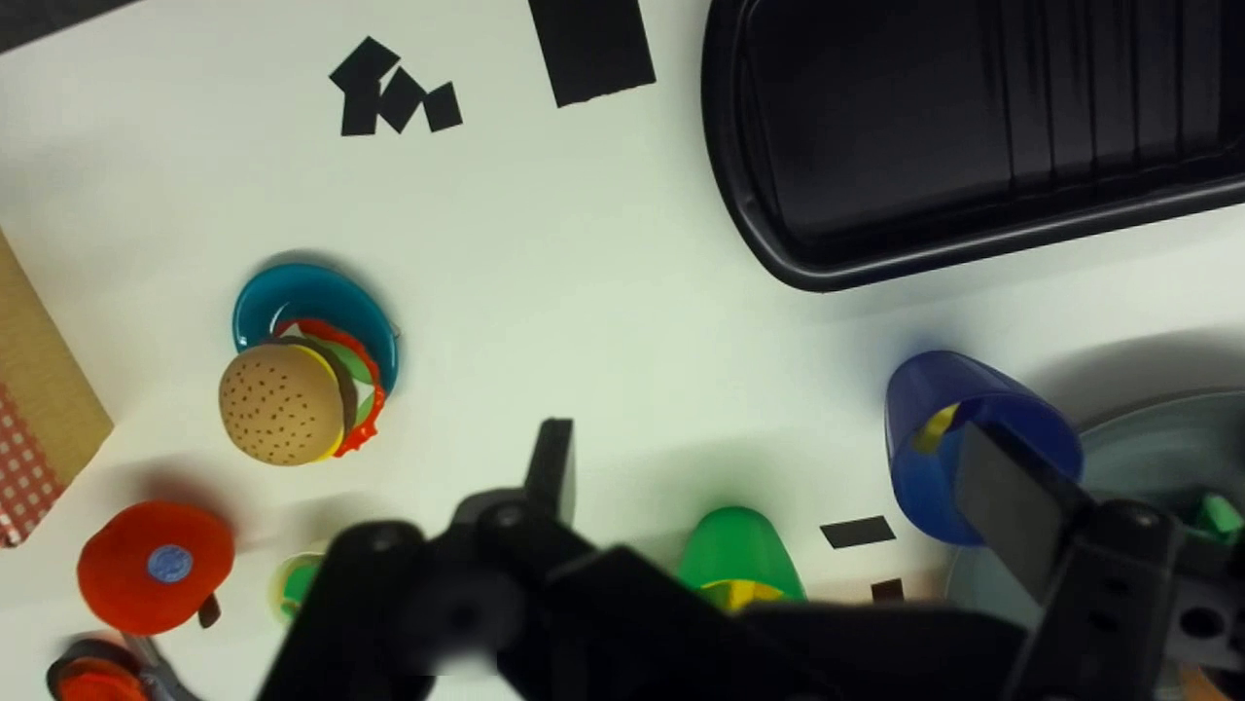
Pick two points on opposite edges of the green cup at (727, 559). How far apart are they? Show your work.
True size ≈ 6.0 cm
Endpoints: (678, 568), (785, 550)
Size in pixels = √((785 − 678)² + (568 − 550)²) = 109 px
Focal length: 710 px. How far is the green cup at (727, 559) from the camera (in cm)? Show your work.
Depth = focal length × true size / size in pixels = 710 × 6.0 / 109 = 39.1 cm
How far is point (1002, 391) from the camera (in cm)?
30.2
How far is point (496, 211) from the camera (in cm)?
37.4
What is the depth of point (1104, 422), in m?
0.36
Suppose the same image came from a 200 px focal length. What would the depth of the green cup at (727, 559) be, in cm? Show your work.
Depth = focal length × true size / size in pixels = 200 × 6.0 / 109 = 11.0 cm
